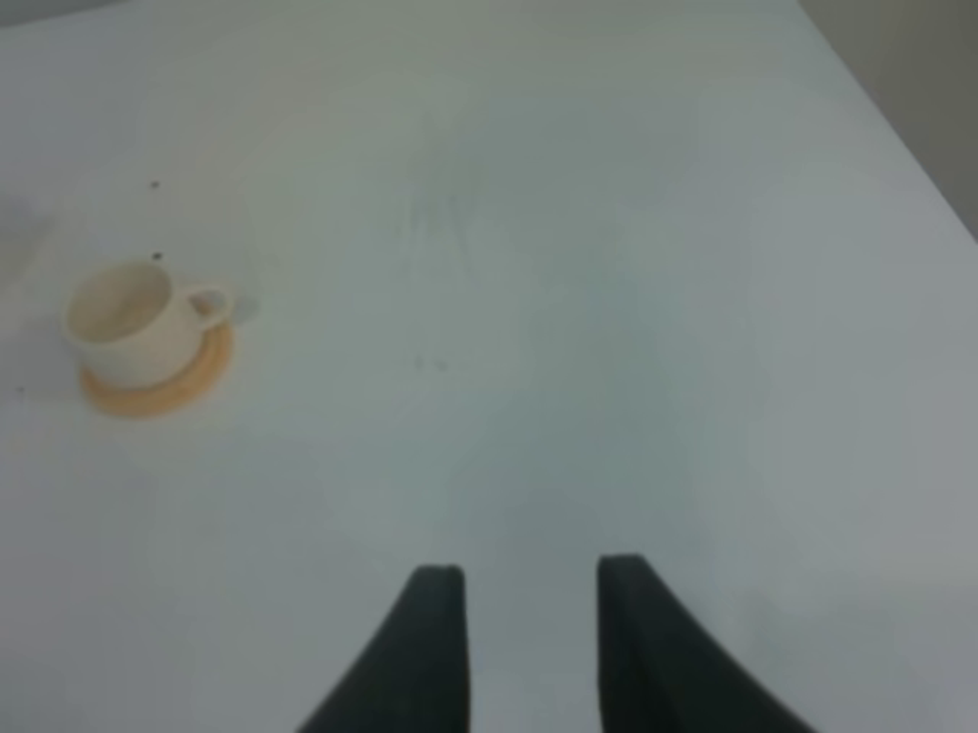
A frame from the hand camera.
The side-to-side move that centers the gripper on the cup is 17.3 cm left.
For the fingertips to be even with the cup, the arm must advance 35.2 cm.
